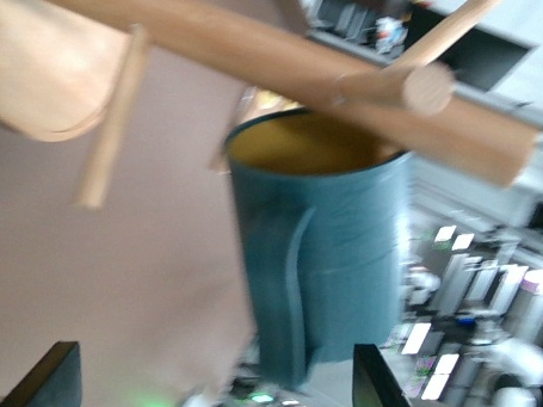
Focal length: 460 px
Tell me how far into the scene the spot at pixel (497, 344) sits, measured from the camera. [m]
I'd estimate 1.191 m.
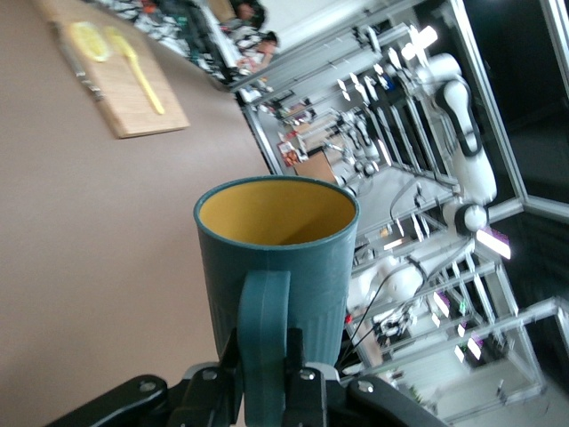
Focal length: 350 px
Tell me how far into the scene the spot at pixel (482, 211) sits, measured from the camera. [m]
I'd estimate 1.094 m.
